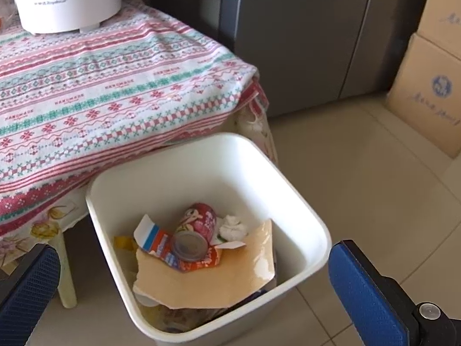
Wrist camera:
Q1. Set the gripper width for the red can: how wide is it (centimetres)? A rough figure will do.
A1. 5

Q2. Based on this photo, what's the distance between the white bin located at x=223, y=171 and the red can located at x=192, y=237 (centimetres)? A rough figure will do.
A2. 11

